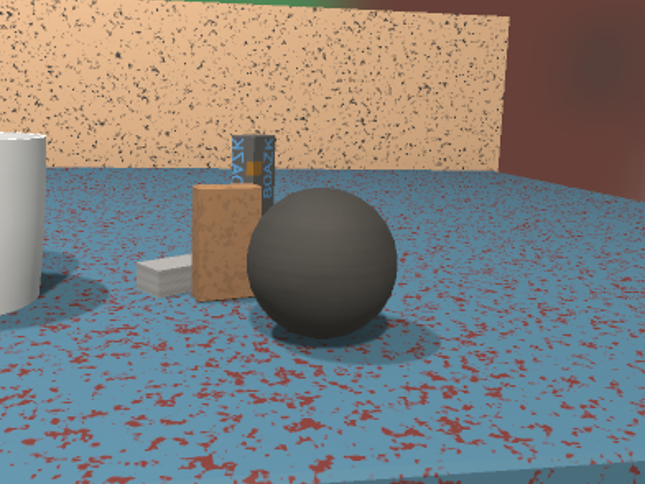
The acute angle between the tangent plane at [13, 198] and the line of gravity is 3 degrees.
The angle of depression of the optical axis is 12 degrees.
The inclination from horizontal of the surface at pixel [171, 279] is 89 degrees.
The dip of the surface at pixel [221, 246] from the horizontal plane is 90 degrees.
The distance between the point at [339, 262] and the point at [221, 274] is 3.3 inches.
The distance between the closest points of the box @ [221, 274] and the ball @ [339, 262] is 1.0 inches.
